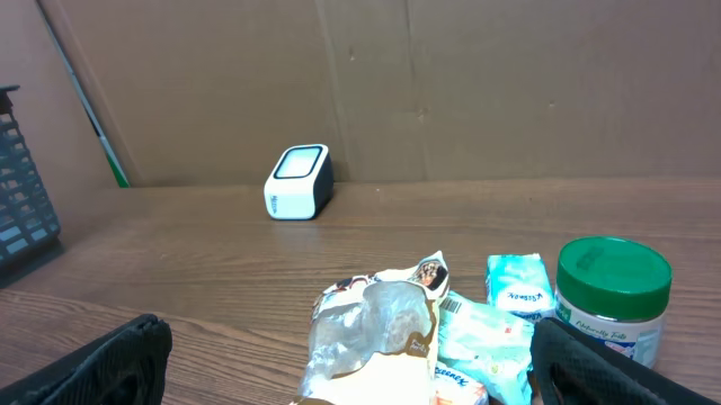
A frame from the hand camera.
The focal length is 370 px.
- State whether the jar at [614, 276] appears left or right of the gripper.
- Right.
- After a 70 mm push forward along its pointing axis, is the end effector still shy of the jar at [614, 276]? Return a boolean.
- True
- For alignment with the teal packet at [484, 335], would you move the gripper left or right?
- Right.
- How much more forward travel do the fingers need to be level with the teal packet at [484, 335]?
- Around 14.8 cm.
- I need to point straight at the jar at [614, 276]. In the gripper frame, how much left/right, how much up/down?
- Right: 17.0 cm, down: 7.4 cm.
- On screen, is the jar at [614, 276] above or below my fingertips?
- Above.
